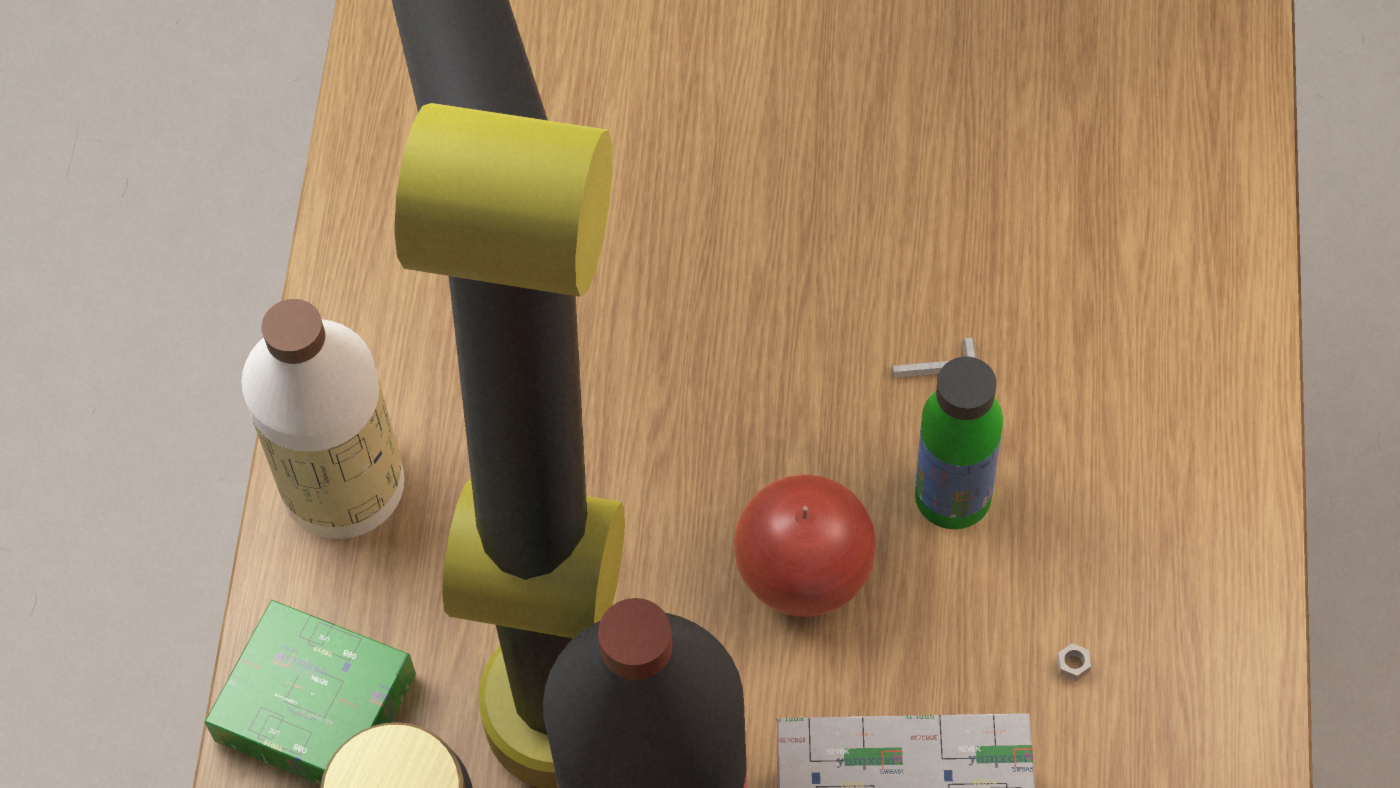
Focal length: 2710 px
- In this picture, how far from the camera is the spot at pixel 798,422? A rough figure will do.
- 151 cm
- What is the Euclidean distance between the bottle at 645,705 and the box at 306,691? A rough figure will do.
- 33 cm
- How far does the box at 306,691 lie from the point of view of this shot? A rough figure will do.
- 141 cm
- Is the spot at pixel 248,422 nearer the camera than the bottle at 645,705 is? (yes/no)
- no
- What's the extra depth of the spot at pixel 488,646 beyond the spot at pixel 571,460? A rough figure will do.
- 28 cm
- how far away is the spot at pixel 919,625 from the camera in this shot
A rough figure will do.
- 145 cm
